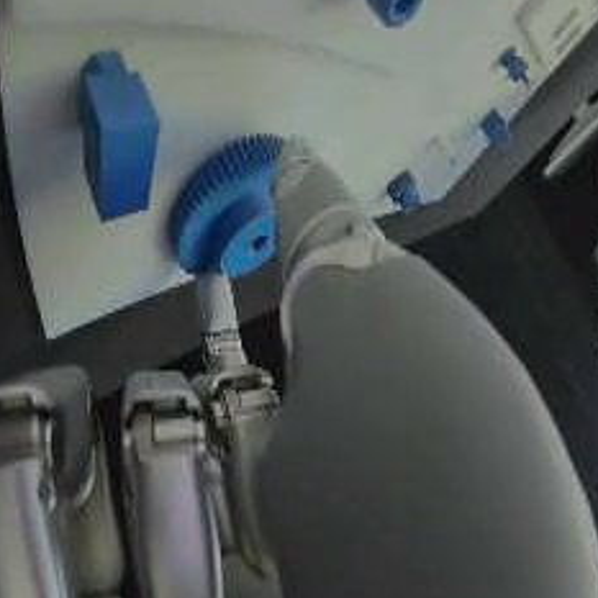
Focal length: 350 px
Which object, the spot at <363, 157> or the gear @ <232, 201>, has more distance to the camera? Reply in plain English. The spot at <363, 157> is farther.
The blue block @ <116, 132> and the spot at <204, 78>: how much farther off is the second one? Reply in plain English. Looks like 2.9cm.
At what distance from the camera does the spot at <252, 11> appear? Reply in plain English. Close to 7.3cm.
Give me the range from the camera to the spot at <47, 206>. Reply in plain English. Close to 8.5cm.
Checking: how far is the spot at <37, 147> from my camera right now? Reply in plain English. Depth: 6.9cm.
